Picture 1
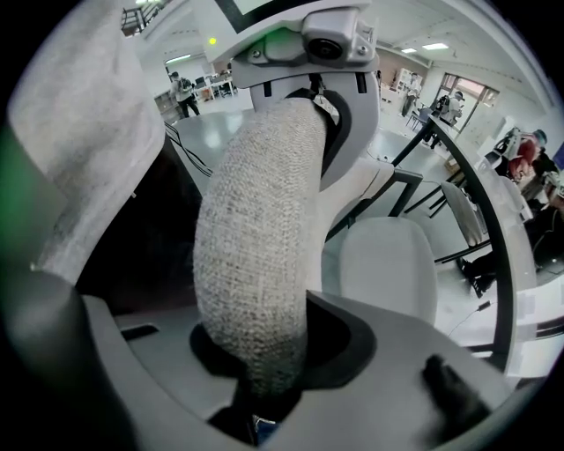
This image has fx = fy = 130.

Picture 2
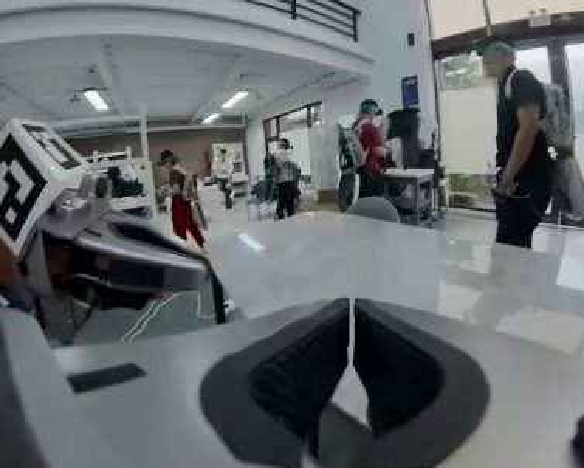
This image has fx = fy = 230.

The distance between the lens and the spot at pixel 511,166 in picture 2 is 0.762 meters.
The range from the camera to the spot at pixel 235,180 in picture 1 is 0.067 meters.
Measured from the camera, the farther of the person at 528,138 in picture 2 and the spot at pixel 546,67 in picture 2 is the spot at pixel 546,67 in picture 2.
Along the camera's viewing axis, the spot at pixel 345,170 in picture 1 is 0.117 meters out.
